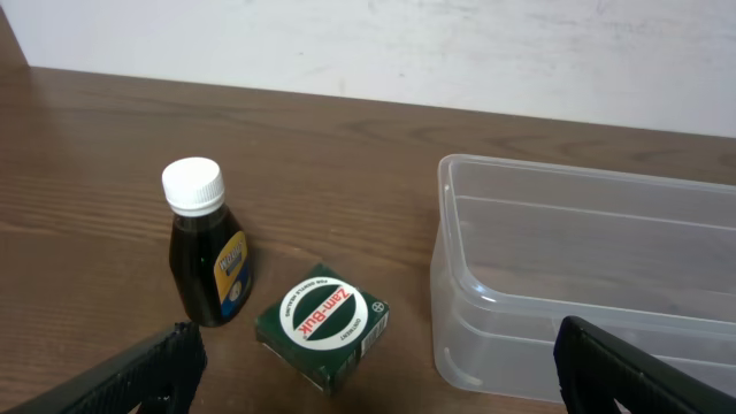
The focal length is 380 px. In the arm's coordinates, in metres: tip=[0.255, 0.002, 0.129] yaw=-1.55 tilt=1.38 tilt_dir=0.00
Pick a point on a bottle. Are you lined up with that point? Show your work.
Bottle: pixel (206, 248)
Where the gripper would land if lowered vertically: below the image
Gap right in the image ≈ -0.086 m
Gap up in the image ≈ 0.101 m
Image right, in the arm's axes = (cos(yaw), sin(yaw)) = (cos(-1.55), sin(-1.55)) = (0.021, -1.000)
Image up, in the arm's axes = (-sin(yaw), cos(yaw)) = (1.000, 0.021)
Move = gap right · image right + gap up · image up = -0.086 · (0.021, -1.000) + 0.101 · (1.000, 0.021) = (0.099, 0.088) m
Target = tip + move = (0.255, 0.002) + (0.099, 0.088) = (0.354, 0.090) m
Length of the move = √(0.099² + 0.088²) = 0.132 m
Lined up (within 0.02 m)? 0.132 ≥ 0.02, so no
